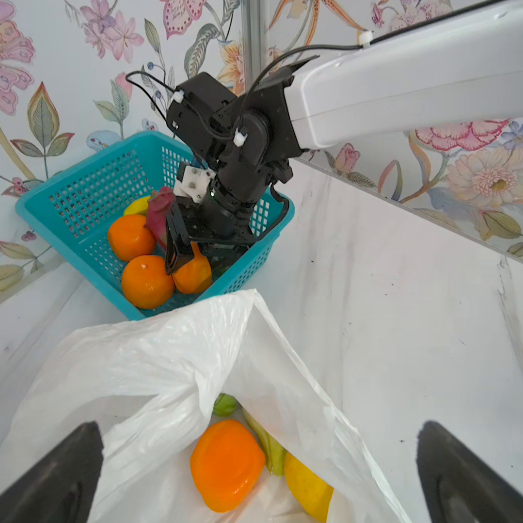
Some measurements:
(1) In this frame rotated by 180 degrees, is the yellow fruit near 310,489 to the left or right of the orange near 227,459?
Solution: Left.
(2) After turning the image a quarter turn clockwise, would the orange near 227,459 sit below or above the yellow fruit near 310,489?
Solution: Above.
